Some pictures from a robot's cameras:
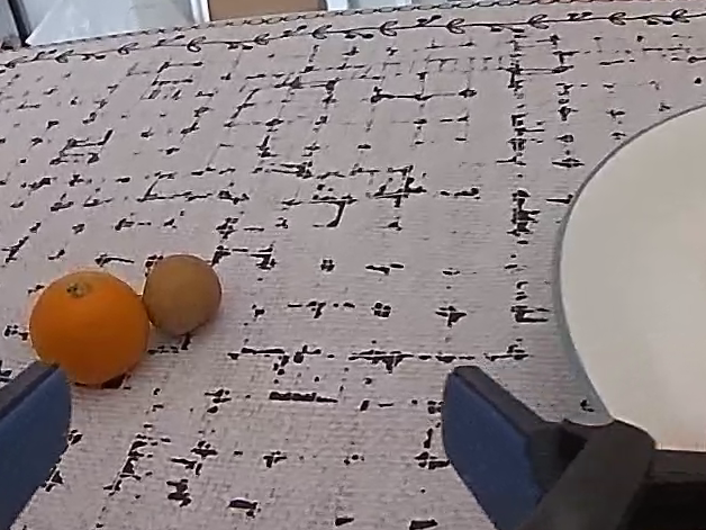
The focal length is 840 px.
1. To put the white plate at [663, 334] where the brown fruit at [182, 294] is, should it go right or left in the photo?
Left
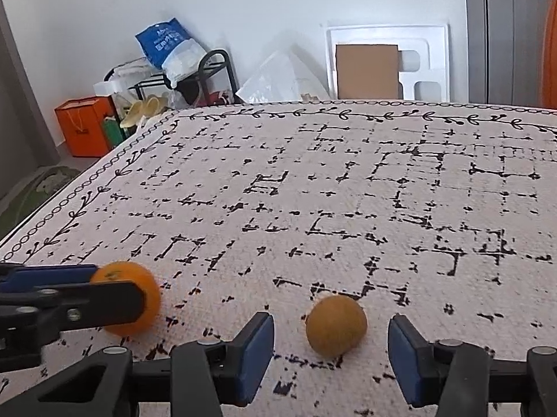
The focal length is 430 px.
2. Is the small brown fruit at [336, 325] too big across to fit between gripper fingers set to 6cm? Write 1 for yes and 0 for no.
0
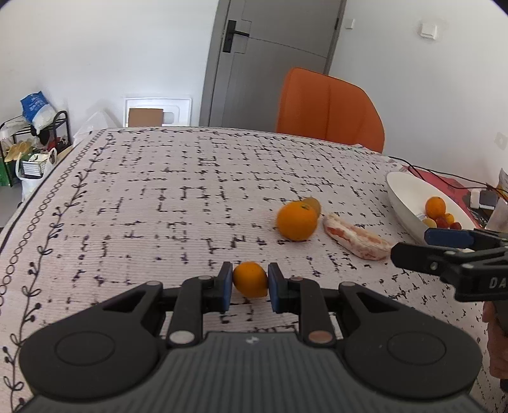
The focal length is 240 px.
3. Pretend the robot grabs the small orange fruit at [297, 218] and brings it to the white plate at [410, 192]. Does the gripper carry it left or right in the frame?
Right
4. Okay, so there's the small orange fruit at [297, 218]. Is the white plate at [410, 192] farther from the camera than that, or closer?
Farther
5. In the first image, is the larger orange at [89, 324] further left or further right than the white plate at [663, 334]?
Left
